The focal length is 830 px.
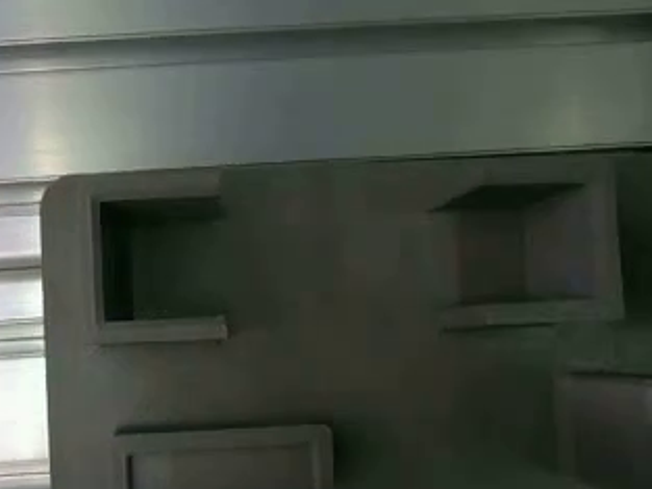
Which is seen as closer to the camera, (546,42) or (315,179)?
(315,179)

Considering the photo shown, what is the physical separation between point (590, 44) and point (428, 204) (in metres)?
0.071

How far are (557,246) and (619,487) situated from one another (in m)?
0.063

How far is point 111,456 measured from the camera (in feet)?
0.705

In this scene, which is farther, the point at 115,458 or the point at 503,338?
the point at 503,338

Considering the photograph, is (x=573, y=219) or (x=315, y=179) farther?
(x=315, y=179)

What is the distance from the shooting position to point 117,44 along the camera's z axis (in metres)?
0.235

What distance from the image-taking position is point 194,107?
0.236m

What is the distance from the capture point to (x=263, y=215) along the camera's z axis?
23.1 centimetres

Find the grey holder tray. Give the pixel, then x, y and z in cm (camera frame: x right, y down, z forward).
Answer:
[471,419], at (4.0, 4.9, 23.5)

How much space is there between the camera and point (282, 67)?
0.242m

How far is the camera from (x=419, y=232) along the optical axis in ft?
0.781

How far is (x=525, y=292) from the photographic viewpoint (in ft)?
0.792

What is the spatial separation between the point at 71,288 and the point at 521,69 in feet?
0.474

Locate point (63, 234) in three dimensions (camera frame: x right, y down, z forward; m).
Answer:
(-0.072, -0.003, 0.220)

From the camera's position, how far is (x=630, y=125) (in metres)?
0.259

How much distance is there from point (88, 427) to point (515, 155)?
0.145 metres

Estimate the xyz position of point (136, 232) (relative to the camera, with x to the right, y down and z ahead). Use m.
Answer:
(-0.052, -0.004, 0.223)
